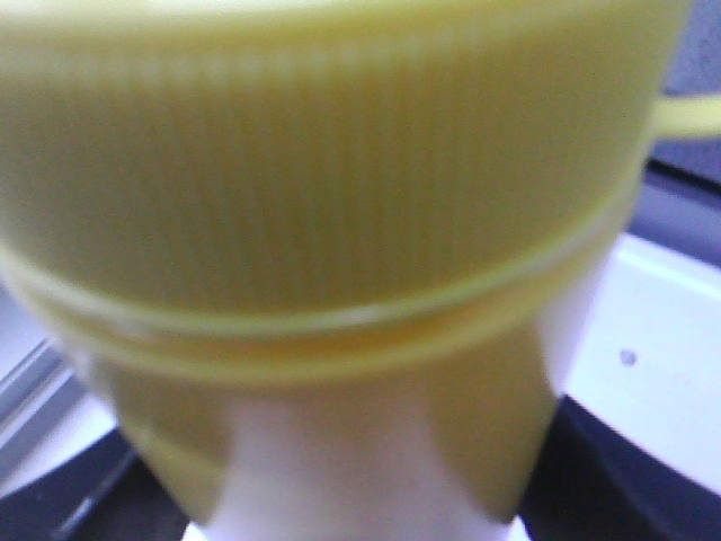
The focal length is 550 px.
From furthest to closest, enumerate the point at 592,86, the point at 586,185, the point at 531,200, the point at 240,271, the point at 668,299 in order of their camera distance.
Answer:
the point at 668,299, the point at 586,185, the point at 592,86, the point at 531,200, the point at 240,271

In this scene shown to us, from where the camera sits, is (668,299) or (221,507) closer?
(221,507)

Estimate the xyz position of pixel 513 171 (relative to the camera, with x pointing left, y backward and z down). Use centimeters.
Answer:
(-2.1, -7.6, -1.2)

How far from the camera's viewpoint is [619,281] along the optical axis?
326 mm

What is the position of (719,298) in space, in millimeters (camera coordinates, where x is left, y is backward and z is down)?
(-212, -328, 24)

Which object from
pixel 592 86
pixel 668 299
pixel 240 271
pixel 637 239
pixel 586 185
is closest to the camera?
pixel 240 271

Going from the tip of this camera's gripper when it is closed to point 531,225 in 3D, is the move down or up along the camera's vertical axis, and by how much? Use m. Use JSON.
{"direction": "up", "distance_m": 0.038}

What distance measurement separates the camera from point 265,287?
0.061m

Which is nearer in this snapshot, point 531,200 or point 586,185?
point 531,200

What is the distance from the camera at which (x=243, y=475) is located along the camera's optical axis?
0.067m

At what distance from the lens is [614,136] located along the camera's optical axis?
191 millimetres

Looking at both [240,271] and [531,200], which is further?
[531,200]

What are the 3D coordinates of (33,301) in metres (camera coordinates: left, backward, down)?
(0.047, -0.081, 0.006)

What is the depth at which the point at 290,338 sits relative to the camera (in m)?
0.063

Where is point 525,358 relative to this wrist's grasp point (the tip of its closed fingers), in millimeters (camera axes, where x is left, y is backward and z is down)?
(-27, 17, -14)

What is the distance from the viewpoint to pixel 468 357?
72 mm

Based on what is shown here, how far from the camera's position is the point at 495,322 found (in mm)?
85

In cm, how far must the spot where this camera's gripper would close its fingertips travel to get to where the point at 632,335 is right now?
23.7

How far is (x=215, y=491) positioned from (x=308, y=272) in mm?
33

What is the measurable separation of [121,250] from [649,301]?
1.061 feet

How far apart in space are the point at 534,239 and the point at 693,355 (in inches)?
9.47

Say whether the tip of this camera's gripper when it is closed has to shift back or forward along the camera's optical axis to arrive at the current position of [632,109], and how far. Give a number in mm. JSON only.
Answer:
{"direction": "forward", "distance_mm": 91}

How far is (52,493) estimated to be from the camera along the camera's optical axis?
0.063 m

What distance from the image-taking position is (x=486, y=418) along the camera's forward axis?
74mm
